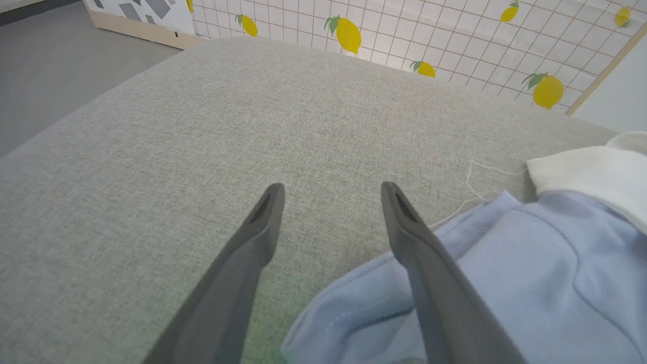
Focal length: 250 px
Which one is less deep in the scene, point (235, 199) or point (143, 307)?
Answer:
point (143, 307)
what is distance of point (51, 167) to the camera
Say it as you would aloud.
Answer:
six inches
What distance is point (242, 44) from the camera at? Say it as you would aloud.
Answer:
twelve inches
How far is point (372, 149) from me, looking through this camera? Say it as you would aloud.
Answer:
seven inches
Does the gap between the lens and point (258, 66) exceed 20 inches?
Answer:
no
